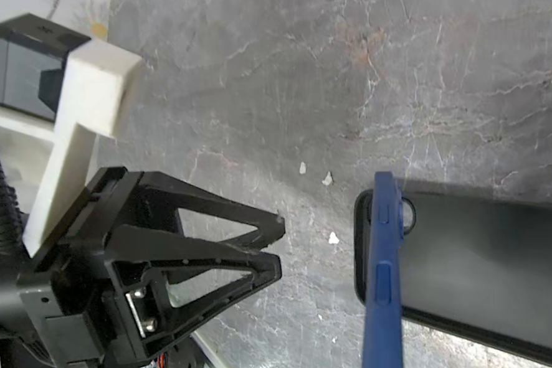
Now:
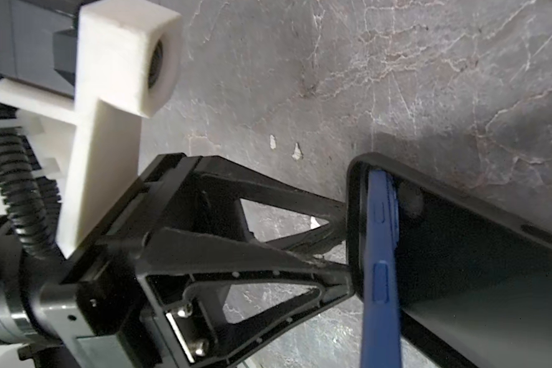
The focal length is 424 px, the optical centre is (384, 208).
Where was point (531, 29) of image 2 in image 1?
[541, 125]
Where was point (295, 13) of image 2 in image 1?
[351, 75]
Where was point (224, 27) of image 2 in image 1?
[270, 69]
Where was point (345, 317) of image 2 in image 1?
[350, 318]
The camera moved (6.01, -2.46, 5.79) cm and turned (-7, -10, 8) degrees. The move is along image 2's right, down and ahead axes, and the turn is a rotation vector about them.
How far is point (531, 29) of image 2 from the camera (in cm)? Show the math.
Same point in image 1: (541, 125)
Lens distortion: small, but non-square pixels can throw off triangulation
Depth: about 13.1 cm
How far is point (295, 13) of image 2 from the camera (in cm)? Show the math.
Same point in image 1: (351, 75)
Lens distortion: small, but non-square pixels can throw off triangulation
Depth: about 22.5 cm
